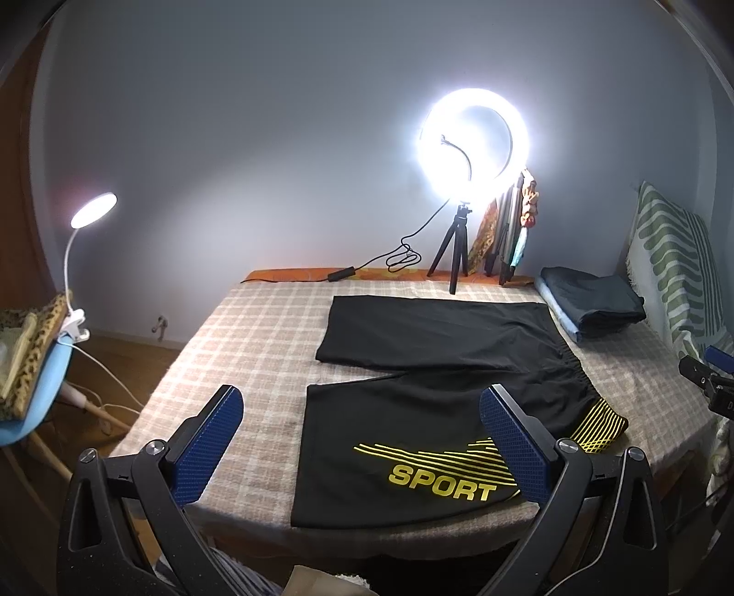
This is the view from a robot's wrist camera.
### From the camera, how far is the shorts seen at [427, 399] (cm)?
36 cm

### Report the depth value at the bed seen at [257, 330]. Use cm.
52 cm

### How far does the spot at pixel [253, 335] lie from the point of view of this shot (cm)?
51 cm

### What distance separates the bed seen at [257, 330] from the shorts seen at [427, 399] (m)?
0.34 m

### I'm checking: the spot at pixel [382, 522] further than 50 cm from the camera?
no

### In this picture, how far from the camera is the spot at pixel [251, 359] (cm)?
45 cm

